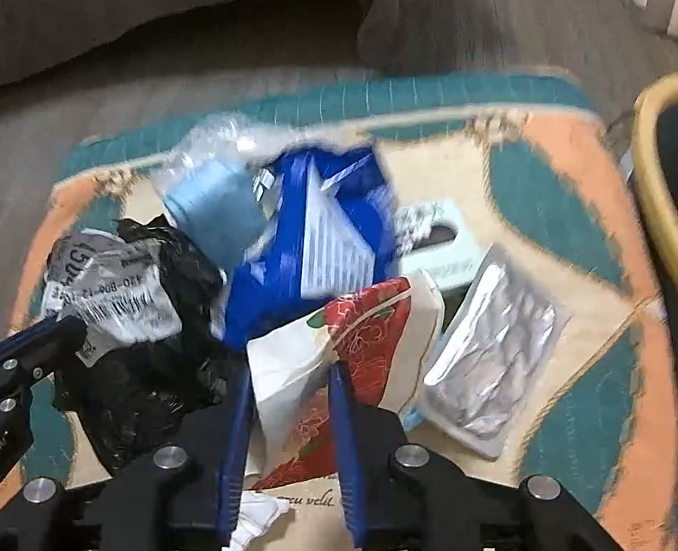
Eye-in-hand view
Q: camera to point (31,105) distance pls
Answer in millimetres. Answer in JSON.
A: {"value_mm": 913}
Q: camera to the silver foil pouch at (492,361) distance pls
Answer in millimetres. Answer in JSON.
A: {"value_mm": 204}
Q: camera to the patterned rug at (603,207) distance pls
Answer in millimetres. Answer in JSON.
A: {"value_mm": 249}
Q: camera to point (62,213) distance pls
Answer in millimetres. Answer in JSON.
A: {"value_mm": 346}
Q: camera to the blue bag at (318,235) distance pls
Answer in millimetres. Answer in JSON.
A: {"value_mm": 204}
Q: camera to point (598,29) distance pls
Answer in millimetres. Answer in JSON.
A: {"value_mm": 659}
